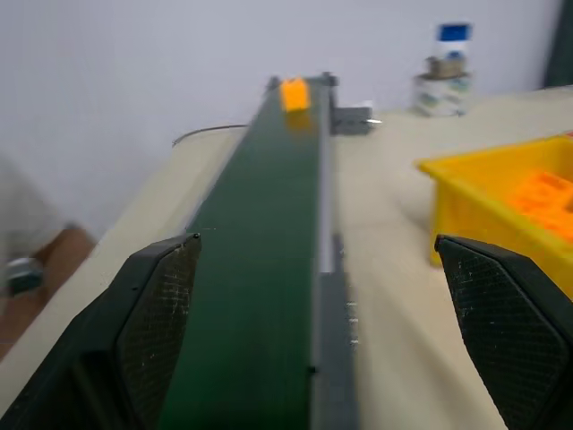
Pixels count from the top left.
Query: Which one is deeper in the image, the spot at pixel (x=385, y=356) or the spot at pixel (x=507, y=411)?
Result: spot at pixel (x=385, y=356)
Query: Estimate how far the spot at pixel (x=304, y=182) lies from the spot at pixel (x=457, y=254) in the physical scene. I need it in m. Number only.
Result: 0.173
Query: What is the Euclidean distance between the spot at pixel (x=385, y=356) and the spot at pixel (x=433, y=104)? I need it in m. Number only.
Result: 0.481
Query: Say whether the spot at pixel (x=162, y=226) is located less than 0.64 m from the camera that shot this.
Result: Yes
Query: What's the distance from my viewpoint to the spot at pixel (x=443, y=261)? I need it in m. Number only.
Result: 0.102
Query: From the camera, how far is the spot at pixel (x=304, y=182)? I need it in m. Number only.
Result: 0.259
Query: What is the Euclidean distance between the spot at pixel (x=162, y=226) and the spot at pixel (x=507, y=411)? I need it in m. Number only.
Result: 0.366
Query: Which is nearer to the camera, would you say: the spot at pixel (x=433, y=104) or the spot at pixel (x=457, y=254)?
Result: spot at pixel (x=457, y=254)
